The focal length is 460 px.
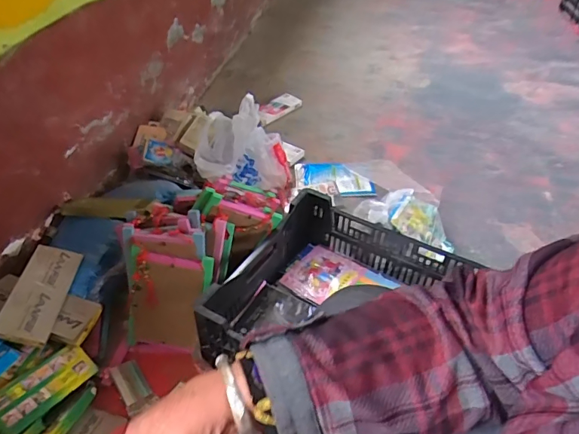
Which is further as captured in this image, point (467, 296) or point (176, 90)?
point (176, 90)

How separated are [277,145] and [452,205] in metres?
0.498

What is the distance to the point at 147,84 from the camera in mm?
1381

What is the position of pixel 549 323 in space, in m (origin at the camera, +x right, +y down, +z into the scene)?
(0.158, 0.065, 0.289)

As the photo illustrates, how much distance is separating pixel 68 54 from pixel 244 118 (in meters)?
0.427

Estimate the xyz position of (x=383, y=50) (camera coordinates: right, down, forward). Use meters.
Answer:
(0.426, -0.764, 2.120)

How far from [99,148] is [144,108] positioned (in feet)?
0.871

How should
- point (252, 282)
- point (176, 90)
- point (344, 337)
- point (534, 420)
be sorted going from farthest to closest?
point (176, 90), point (252, 282), point (344, 337), point (534, 420)

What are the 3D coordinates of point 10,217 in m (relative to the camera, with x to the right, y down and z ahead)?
(-0.570, 0.001, 0.894)

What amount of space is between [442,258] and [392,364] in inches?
25.50

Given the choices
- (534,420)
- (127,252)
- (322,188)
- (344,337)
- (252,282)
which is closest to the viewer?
(534,420)

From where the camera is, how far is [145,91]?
137.3cm

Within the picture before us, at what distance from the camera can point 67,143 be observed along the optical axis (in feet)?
3.422

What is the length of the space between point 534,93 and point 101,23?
1.546m

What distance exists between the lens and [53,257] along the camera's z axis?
88.7 cm

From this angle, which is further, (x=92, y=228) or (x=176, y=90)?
(x=176, y=90)

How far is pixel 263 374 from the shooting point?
31.3 cm

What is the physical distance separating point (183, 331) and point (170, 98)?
95.4 cm

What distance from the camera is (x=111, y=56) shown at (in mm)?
1168

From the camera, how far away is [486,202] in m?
1.284

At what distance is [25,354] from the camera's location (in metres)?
0.773

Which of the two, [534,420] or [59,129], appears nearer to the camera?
[534,420]

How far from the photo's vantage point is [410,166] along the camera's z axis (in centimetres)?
144.7
